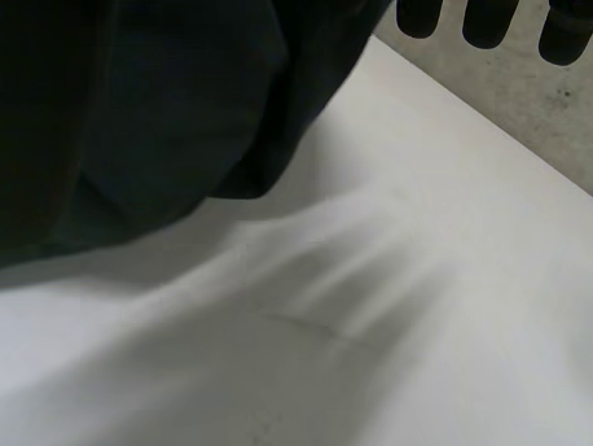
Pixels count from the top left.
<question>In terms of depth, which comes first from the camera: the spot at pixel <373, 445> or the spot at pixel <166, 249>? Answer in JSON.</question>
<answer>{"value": "spot at pixel <373, 445>"}</answer>
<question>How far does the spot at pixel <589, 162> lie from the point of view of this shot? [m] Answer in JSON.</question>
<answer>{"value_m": 0.589}</answer>
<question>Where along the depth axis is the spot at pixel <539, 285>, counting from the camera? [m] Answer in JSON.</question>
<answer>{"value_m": 0.348}</answer>
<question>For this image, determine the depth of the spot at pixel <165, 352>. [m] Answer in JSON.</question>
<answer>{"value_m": 0.188}</answer>
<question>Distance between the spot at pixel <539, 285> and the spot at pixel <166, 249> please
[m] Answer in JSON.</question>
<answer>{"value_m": 0.259}</answer>
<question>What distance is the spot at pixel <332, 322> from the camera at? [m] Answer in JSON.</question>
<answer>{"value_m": 0.234}</answer>
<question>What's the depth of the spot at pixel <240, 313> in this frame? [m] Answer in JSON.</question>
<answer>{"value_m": 0.216}</answer>
